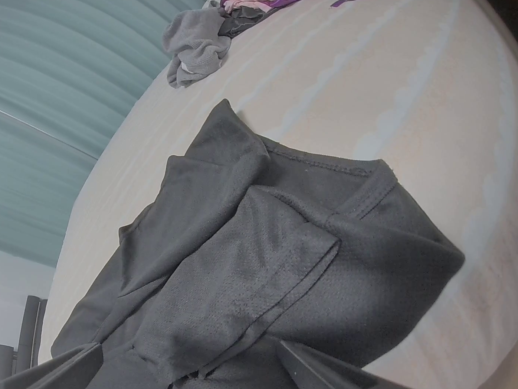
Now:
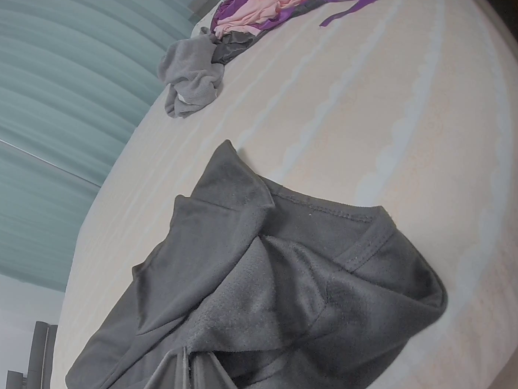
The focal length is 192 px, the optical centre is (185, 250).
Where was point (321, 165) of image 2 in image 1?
[321, 124]
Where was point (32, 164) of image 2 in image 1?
[30, 135]
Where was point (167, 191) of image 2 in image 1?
[162, 156]
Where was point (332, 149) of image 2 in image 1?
[332, 110]
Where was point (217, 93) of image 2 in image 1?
[221, 63]
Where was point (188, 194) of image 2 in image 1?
[181, 154]
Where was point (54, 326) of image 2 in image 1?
[45, 299]
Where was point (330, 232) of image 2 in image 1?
[327, 185]
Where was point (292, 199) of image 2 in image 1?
[288, 155]
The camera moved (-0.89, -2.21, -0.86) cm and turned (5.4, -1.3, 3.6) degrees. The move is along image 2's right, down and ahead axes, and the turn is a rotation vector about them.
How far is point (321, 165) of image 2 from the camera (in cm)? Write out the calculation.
In image 1: (321, 124)
Lens distortion: too large to triangulate
Depth ≈ 12.0 cm
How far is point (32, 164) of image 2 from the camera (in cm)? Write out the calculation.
In image 1: (30, 135)
Lens distortion: too large to triangulate
Depth ≈ 127.7 cm
